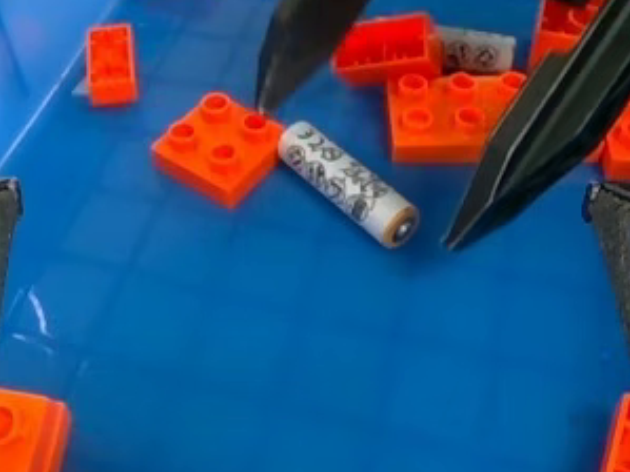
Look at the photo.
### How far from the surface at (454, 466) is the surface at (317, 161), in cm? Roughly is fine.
Estimated: 9cm.

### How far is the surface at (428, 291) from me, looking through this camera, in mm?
It's 224mm away.

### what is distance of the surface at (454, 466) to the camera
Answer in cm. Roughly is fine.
Estimated at 20cm.

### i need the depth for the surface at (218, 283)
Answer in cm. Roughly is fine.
22cm.

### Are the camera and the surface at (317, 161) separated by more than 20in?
Nope.

